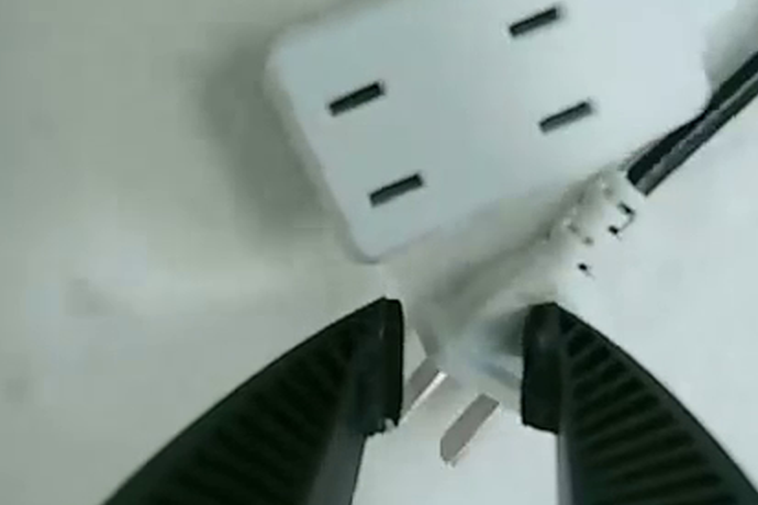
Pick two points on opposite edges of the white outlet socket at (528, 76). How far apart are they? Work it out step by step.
Physical size ≈ 5.6 cm
Opposite edges: (301, 155), (733, 7)
Apparent size = √((733 − 301)² + (155 − 7)²) = 457 px
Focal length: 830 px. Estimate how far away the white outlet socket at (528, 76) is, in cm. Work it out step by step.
Distance = focal length × physical size ÷ apparent size = 830 × 5.6 ÷ 457 = 10.2 cm
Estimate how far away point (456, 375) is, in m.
0.13
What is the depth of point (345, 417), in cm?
10.8
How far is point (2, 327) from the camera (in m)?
0.13
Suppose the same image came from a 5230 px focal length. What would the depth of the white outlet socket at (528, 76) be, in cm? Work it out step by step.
Distance = focal length × physical size ÷ apparent size = 5230 × 5.6 ÷ 457 = 64.1 cm
